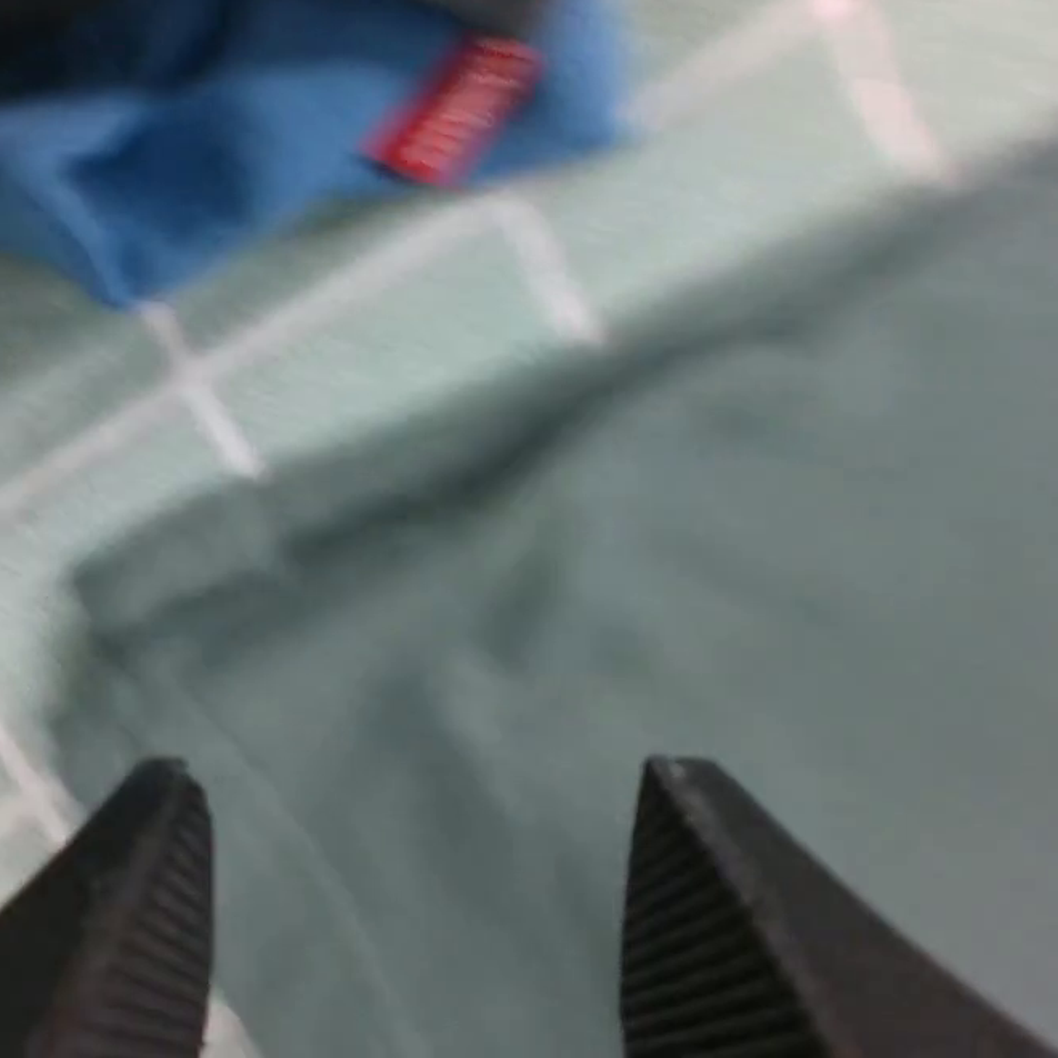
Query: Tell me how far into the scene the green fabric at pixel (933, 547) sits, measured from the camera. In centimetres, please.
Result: The depth of the green fabric at pixel (933, 547) is 18.5 cm.
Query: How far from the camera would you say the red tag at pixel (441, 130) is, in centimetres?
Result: The camera sees the red tag at pixel (441, 130) at a depth of 18.4 cm.
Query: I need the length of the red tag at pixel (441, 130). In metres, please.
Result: Along its longest axis, the red tag at pixel (441, 130) measures 0.022 m.
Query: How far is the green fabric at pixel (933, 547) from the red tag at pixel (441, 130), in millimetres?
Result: Going straight from the green fabric at pixel (933, 547) to the red tag at pixel (441, 130) covers 82 mm.
